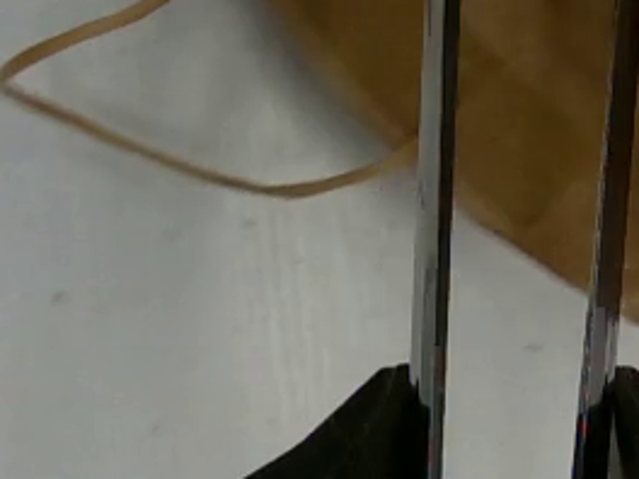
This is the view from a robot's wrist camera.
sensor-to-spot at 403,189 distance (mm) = 324
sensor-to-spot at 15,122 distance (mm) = 295
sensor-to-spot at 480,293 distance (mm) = 336
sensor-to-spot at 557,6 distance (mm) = 279
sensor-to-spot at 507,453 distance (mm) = 347
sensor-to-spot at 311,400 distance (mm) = 327
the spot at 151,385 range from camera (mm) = 315
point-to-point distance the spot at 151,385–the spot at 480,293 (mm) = 113
